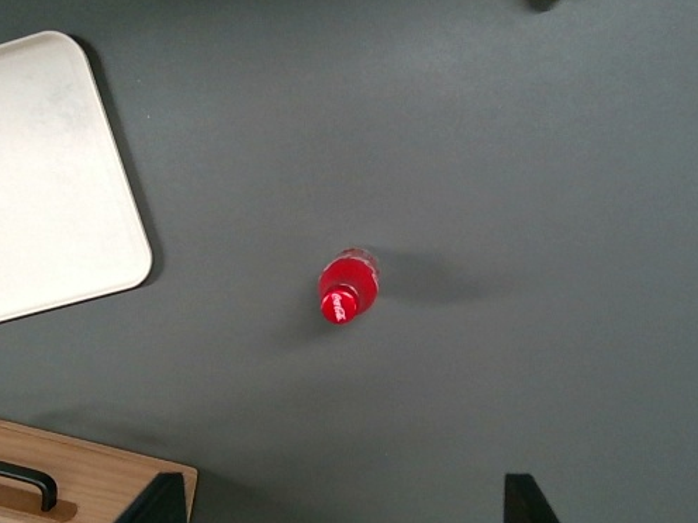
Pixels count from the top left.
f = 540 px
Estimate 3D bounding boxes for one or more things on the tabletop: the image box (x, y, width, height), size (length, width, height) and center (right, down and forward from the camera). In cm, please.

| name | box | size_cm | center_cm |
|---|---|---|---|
| red bottle | [318, 249, 61, 76] | [4.5, 4.1, 17.7] | [0.3, 1.4, 49.6] |

